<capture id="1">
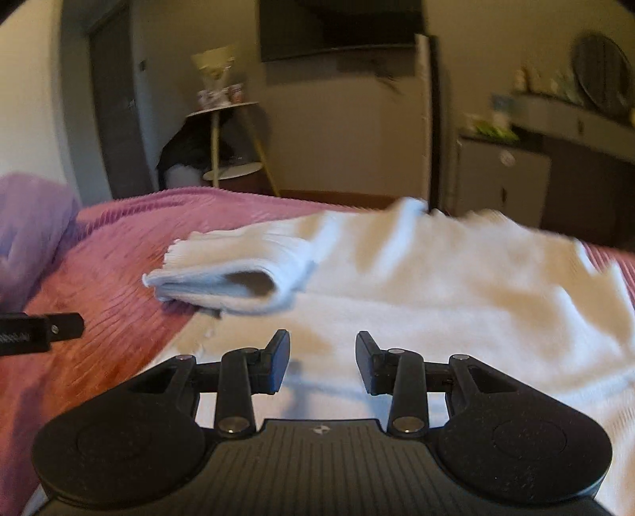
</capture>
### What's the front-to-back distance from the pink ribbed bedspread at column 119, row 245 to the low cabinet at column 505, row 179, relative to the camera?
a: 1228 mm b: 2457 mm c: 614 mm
c

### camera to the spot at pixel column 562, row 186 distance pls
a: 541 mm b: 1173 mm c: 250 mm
b

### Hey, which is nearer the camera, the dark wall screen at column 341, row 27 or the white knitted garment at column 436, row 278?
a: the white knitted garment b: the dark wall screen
a

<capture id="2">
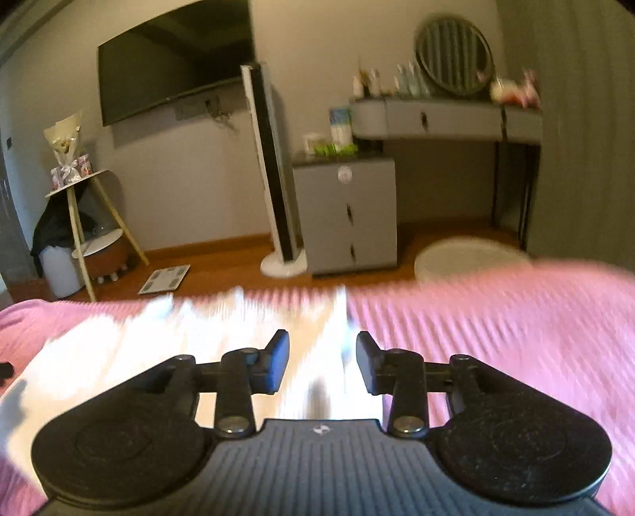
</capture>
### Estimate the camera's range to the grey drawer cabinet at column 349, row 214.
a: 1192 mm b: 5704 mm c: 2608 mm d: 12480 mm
a

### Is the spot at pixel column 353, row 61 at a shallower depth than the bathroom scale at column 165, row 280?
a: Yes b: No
a

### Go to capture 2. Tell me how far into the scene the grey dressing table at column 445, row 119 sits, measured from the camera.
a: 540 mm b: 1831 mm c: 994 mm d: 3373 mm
c

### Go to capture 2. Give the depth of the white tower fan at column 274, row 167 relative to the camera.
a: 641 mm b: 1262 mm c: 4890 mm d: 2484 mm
b

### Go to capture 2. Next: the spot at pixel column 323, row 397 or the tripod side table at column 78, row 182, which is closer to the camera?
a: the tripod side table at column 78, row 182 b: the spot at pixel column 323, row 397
b

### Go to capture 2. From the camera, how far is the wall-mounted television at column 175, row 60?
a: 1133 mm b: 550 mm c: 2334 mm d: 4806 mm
a

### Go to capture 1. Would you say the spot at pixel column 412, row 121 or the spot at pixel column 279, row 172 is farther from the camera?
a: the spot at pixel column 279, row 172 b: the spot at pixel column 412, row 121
a

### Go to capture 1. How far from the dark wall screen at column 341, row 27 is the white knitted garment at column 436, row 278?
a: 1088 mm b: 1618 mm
b

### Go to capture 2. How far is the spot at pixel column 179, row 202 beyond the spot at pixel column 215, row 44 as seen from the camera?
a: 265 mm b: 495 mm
b

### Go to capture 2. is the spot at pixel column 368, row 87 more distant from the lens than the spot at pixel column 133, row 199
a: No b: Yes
a

